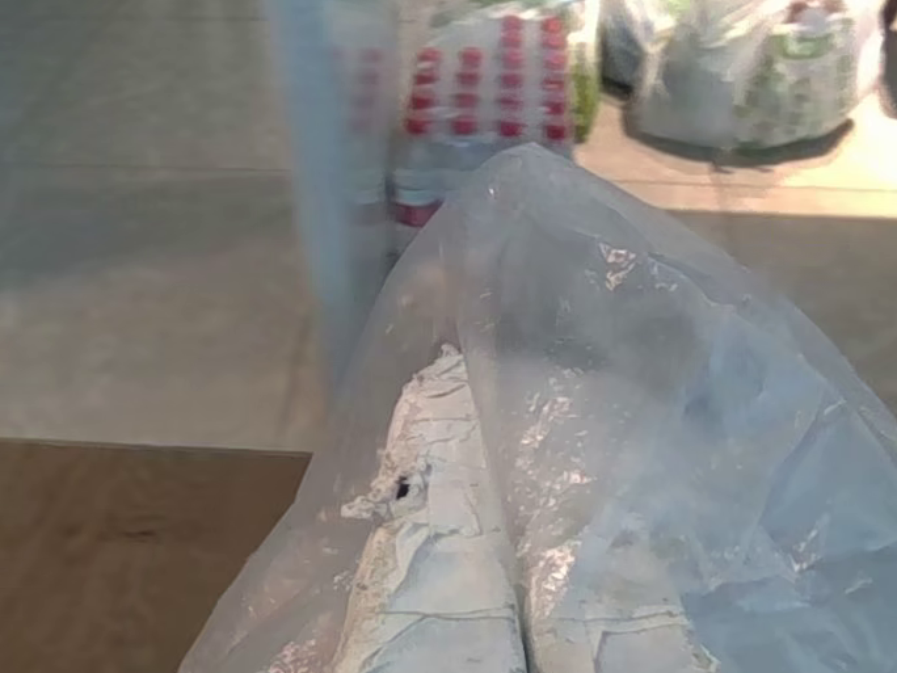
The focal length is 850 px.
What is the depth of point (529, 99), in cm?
115.0
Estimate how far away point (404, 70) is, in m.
1.214
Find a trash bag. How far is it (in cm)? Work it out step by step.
Location: (763, 64)
Opposite edges: (645, 54), (881, 54)
Apparent size = 881 - 645 = 236 px
Actual size ≈ 37.8 cm
Distance = focal length × actual size / apparent size = 850 × 37.8 / 236 = 136.1 cm
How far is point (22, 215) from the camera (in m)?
1.330
